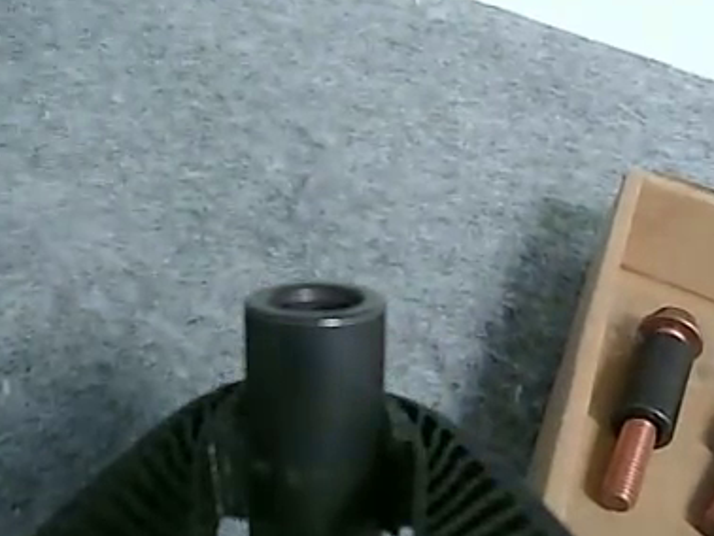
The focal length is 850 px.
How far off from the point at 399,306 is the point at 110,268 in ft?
0.297

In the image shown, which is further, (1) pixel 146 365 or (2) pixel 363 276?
(2) pixel 363 276

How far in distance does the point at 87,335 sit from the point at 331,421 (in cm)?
14.9

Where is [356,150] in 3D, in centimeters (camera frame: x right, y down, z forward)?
(0.0, -4.6, 32.9)

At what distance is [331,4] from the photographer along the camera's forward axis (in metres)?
0.407

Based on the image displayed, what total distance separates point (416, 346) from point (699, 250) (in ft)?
0.350

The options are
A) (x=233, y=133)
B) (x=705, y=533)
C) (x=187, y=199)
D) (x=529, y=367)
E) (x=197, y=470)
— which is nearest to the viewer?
(x=197, y=470)

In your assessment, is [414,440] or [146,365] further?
[146,365]

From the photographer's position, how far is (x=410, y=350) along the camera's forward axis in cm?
26.1

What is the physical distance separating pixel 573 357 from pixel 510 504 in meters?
0.135

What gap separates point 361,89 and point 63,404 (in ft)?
0.630

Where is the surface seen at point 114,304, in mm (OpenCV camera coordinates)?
(-71, 11, 251)

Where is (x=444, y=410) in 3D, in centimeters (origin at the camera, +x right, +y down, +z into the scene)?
(2.5, 4.1, 24.7)

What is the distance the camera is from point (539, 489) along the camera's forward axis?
0.646 feet

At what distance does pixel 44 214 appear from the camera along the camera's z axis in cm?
27.3

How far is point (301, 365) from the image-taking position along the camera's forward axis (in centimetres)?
11.0

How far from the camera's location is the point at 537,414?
25.3 centimetres

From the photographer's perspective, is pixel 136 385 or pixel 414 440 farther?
pixel 136 385

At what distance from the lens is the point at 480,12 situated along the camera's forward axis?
0.429 metres

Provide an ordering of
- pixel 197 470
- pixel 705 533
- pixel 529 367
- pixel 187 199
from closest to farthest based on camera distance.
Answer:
pixel 197 470
pixel 705 533
pixel 529 367
pixel 187 199

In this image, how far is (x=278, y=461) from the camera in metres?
0.113

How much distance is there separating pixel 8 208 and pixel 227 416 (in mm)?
184

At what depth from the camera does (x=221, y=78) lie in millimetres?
346
